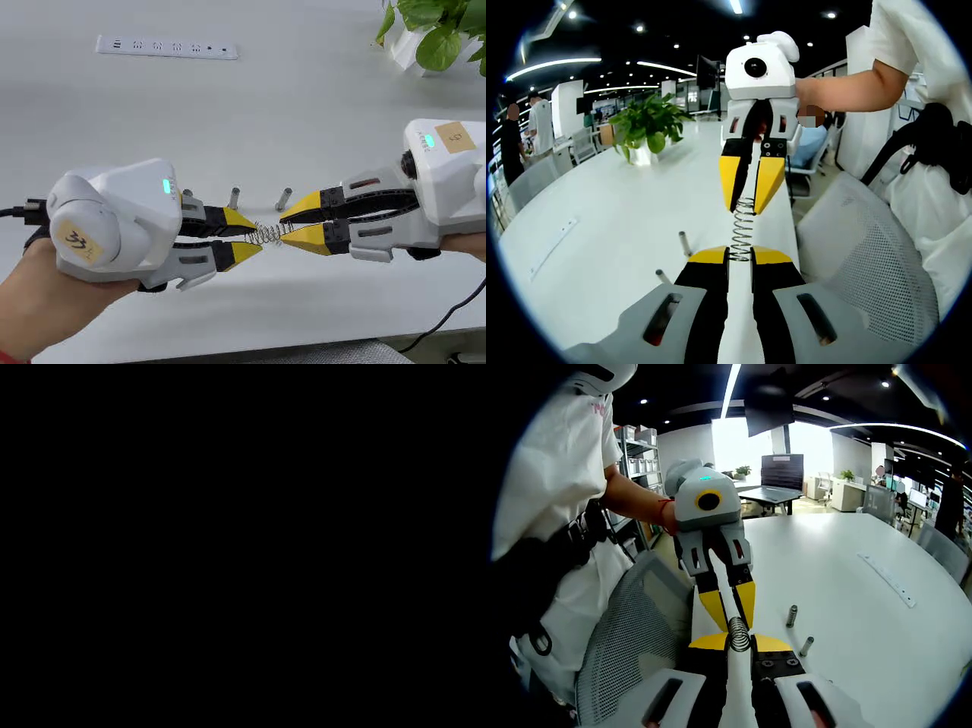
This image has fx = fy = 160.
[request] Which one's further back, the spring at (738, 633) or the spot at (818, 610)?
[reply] spot at (818, 610)
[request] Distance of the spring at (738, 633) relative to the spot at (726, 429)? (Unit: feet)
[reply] 14.9
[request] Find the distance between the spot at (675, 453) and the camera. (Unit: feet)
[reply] 11.0
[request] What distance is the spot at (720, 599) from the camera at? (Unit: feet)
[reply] 0.5
